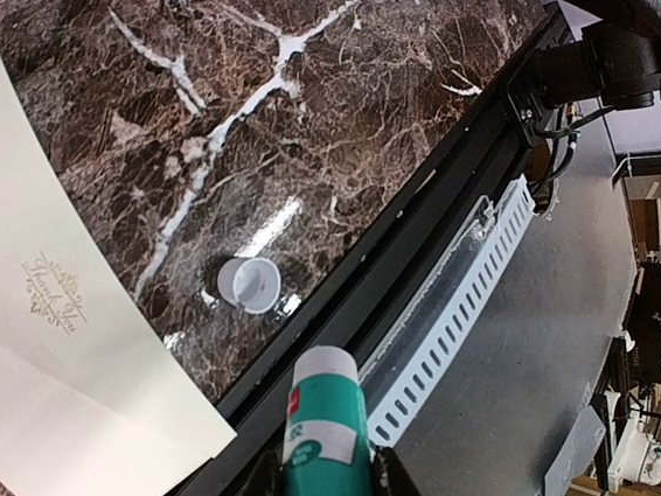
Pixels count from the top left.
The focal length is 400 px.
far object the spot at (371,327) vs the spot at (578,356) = The spot at (578,356)
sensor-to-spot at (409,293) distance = 25.8 centimeters
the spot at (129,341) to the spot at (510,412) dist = 34.7 centimeters
